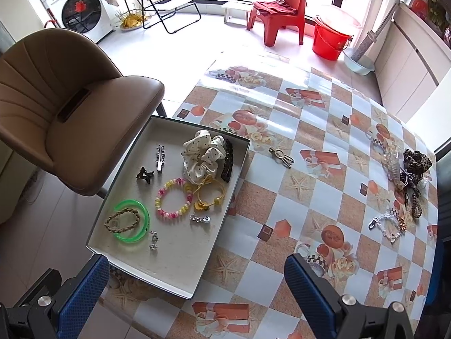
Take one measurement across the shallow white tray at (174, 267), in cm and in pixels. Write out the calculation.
Real size ~ 21.4 cm
Edge pixels: (115, 177), (223, 221)
Size in pixels = sqrt((223 - 115)**2 + (221 - 177)**2) = 117 px
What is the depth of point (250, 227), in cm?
34.4
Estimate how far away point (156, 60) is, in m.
1.35
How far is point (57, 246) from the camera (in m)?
0.97
